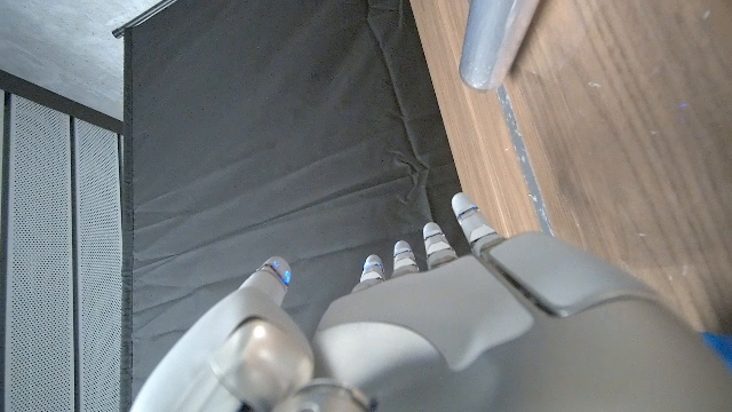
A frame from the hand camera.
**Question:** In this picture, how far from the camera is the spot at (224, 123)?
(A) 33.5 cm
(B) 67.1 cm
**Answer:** B

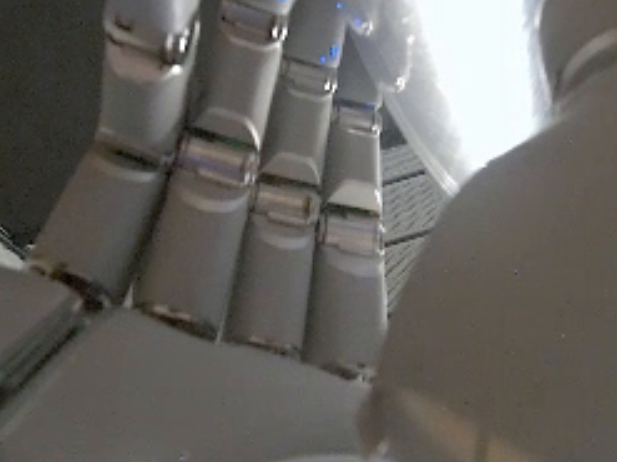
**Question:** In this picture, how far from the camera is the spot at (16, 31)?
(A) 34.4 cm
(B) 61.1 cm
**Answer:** B

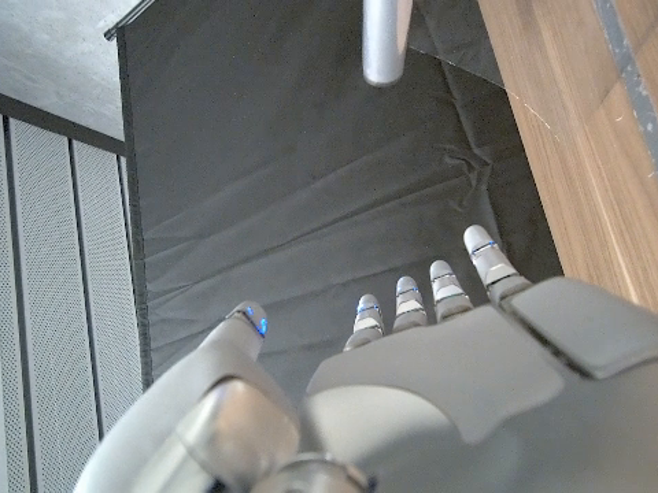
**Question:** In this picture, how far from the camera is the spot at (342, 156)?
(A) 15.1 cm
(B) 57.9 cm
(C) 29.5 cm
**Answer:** B

